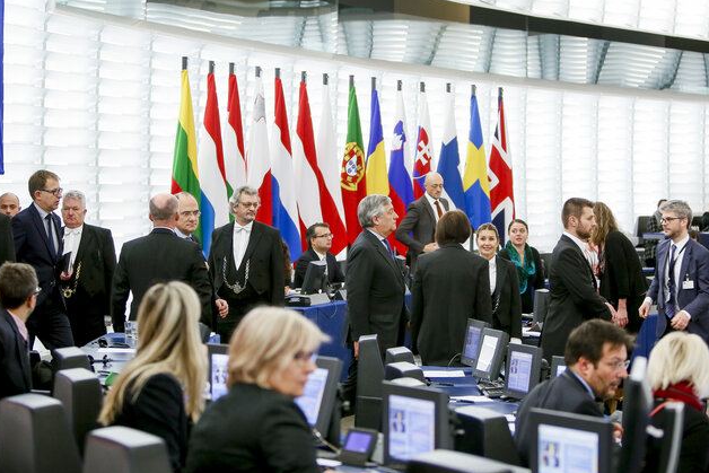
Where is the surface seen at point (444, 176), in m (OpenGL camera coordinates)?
(1.14, 0.76, -12.72)

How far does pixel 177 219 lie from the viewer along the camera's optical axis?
272 inches

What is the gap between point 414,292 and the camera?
6679 millimetres

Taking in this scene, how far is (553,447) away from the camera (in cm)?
330

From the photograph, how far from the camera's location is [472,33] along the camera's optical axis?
15.2 meters

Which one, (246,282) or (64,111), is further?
(64,111)

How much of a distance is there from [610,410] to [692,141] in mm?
13788

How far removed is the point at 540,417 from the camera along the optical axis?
11.0 feet

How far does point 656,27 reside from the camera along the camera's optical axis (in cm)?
1780

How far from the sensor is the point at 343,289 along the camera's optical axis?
32.8 feet

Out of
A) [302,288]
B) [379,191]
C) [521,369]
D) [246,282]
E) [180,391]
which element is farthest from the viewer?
[379,191]

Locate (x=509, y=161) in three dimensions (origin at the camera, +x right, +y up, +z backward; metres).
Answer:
(2.04, 0.98, -13.24)

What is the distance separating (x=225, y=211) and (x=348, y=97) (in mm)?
3872

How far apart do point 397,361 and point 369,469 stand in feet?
4.82

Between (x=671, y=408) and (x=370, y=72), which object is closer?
(x=671, y=408)

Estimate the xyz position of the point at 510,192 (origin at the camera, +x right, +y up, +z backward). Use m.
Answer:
(2.05, 0.58, -13.17)

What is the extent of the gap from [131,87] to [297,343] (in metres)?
8.30

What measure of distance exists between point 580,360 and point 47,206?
4377 mm

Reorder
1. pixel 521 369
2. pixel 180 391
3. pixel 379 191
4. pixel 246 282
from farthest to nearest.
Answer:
pixel 379 191
pixel 246 282
pixel 521 369
pixel 180 391

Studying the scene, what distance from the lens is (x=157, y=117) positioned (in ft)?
35.7

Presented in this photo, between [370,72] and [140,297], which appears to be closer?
[140,297]

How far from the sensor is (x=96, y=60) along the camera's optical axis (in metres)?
10.2

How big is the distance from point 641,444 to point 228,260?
500 cm
